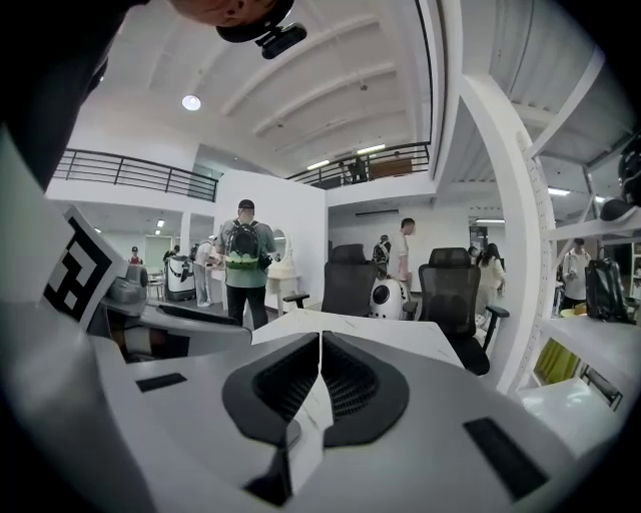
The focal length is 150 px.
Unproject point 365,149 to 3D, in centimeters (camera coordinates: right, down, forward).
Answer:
(181.4, -445.4, 533.6)

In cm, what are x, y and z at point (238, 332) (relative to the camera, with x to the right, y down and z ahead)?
(-6.9, 6.2, 11.2)

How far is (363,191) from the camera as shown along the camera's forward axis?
315.0cm

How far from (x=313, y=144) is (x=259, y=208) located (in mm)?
4723

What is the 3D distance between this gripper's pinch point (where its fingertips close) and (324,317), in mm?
630

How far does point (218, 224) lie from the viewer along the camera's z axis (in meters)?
3.630

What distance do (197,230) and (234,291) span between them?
4.129m

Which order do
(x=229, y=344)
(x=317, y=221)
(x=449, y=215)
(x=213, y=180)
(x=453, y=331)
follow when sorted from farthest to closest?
(x=213, y=180) > (x=449, y=215) > (x=317, y=221) > (x=453, y=331) > (x=229, y=344)

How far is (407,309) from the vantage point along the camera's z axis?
0.811 metres

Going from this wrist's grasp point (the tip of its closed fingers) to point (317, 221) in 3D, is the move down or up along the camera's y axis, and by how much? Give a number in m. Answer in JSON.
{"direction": "up", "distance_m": 0.568}

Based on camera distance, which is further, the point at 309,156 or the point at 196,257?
the point at 309,156

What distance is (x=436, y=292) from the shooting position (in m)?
1.022

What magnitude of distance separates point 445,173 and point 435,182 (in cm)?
60.7

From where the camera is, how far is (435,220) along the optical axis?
129.57 inches

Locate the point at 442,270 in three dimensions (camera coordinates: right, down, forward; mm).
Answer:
(975, 94, 1032)

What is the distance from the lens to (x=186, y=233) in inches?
136.55

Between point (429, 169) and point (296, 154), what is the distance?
5.761 meters

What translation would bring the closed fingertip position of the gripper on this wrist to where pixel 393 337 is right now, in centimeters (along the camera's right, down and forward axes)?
(26.3, 22.6, 36.8)

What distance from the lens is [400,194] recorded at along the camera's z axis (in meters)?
2.755

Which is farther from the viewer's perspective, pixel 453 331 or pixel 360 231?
pixel 360 231

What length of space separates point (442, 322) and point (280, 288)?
181.3 centimetres

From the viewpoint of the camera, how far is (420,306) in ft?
8.680

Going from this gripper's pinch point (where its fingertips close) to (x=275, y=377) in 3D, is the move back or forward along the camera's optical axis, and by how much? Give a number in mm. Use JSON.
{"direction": "back", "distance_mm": 43}

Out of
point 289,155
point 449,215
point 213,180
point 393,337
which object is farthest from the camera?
point 289,155

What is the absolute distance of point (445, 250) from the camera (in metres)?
1.047

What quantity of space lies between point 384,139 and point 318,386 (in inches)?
287.61

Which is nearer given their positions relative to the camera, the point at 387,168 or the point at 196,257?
the point at 196,257
